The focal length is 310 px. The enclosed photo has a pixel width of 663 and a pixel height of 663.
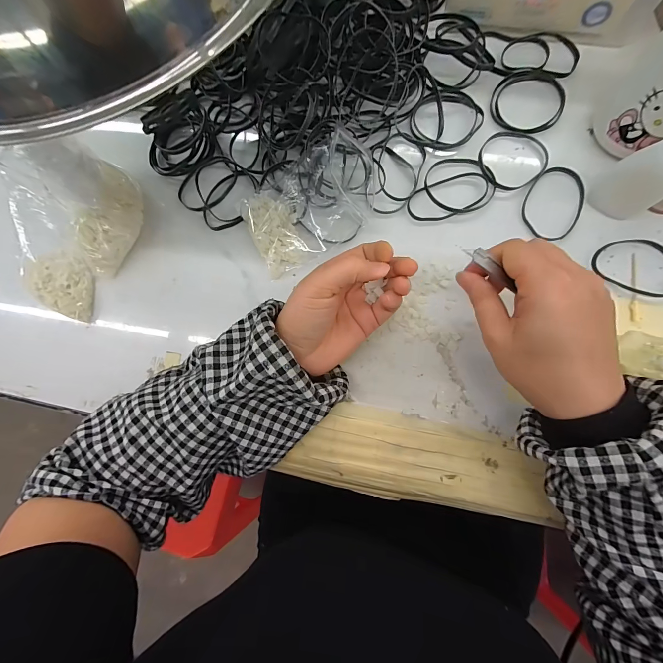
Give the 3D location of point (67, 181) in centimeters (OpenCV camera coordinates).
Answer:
(-21.9, -12.5, 25.7)

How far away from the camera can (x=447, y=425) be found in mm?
269

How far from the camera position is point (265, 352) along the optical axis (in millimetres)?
207

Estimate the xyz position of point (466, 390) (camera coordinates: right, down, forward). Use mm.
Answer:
(119, 52, 273)

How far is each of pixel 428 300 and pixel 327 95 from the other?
0.217m

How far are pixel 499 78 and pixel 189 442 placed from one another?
426 mm

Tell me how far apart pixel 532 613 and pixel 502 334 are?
47.3 cm

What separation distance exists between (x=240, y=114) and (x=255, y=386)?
0.293 metres

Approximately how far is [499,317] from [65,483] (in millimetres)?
336

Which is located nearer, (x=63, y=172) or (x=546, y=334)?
(x=546, y=334)

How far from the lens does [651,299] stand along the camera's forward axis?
26.1 cm

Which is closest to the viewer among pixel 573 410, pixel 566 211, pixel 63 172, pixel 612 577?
pixel 573 410

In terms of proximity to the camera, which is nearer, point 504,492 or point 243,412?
point 243,412

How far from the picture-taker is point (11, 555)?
176mm

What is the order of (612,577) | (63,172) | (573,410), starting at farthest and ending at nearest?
(63,172) → (612,577) → (573,410)

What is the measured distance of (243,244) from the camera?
314mm

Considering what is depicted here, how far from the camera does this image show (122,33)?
5.94 inches

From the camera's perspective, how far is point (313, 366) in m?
0.238

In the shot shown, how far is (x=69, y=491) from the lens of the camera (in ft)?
0.747

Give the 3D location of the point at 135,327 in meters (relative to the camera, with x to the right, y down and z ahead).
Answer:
(-0.202, -0.004, 0.319)

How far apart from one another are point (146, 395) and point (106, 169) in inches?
8.31

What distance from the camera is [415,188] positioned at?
11.56 inches

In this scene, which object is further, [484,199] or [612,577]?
[484,199]
